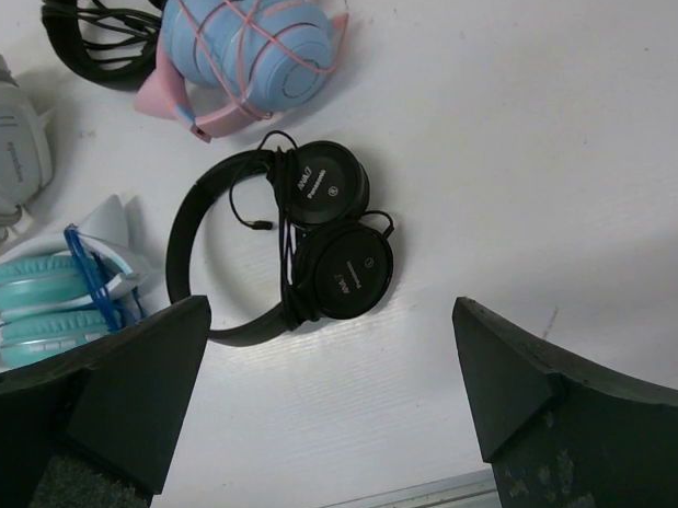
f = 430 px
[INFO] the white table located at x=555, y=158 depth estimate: 290 millimeters.
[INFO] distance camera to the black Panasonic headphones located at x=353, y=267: 290 millimeters.
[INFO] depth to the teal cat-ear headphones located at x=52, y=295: 344 millimeters.
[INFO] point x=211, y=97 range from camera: 369 millimeters.
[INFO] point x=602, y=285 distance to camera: 275 millimeters.
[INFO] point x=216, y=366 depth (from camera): 361 millimeters.
